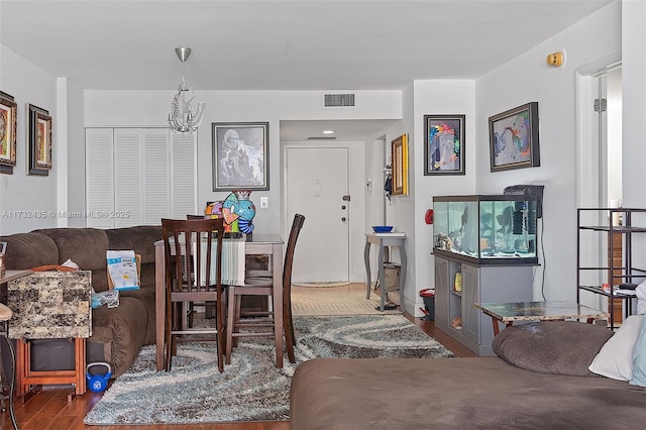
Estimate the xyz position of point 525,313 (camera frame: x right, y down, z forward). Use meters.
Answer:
(1.11, 0.54, 3.47)

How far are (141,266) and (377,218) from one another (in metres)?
3.84

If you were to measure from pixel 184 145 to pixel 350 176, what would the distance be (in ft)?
10.2

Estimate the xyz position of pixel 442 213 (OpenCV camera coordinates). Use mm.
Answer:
(1039, -13, 5516)

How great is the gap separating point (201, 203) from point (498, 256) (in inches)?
130

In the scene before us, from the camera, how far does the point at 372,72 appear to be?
5852 mm

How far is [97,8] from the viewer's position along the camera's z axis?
12.7 feet

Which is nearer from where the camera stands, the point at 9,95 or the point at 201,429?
the point at 201,429

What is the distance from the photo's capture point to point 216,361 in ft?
14.3

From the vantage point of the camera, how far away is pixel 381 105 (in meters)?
6.80

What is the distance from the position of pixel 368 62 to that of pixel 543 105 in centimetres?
151

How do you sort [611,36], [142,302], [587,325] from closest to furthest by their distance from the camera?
[587,325]
[611,36]
[142,302]

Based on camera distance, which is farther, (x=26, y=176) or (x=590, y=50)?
(x=26, y=176)

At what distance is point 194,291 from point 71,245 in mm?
1204

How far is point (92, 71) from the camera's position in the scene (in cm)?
567

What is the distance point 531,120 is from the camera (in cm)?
489

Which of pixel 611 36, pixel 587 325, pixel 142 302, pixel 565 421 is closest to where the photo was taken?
pixel 565 421

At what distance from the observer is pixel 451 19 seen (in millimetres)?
4195

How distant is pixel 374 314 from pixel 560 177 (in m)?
2.50

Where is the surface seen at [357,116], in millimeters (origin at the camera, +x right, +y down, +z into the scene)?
(372, -1051, 6781)

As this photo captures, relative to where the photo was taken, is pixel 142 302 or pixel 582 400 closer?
pixel 582 400

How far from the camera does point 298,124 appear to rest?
721 centimetres

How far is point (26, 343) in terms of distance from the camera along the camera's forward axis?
367 centimetres
